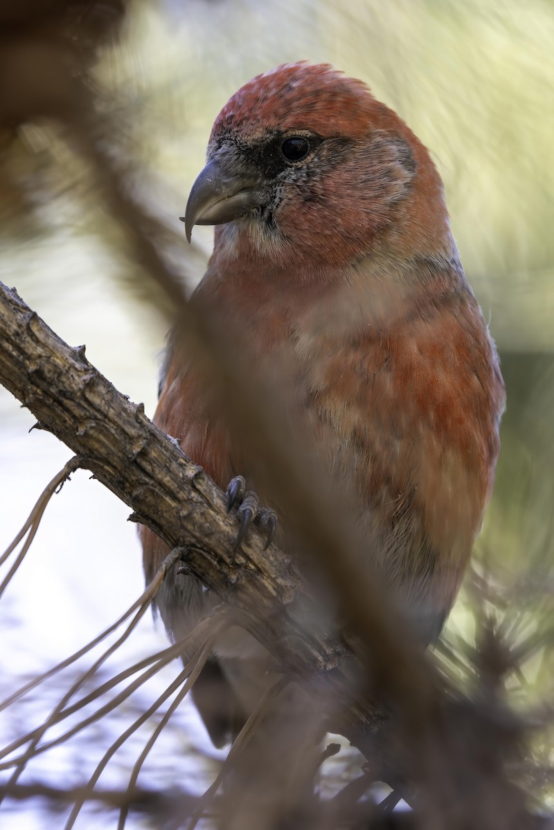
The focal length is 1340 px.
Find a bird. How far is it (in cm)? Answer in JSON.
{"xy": [341, 340], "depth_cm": 25.0}
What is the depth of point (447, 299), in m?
0.27
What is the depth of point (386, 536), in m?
0.26
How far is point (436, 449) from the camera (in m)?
0.25
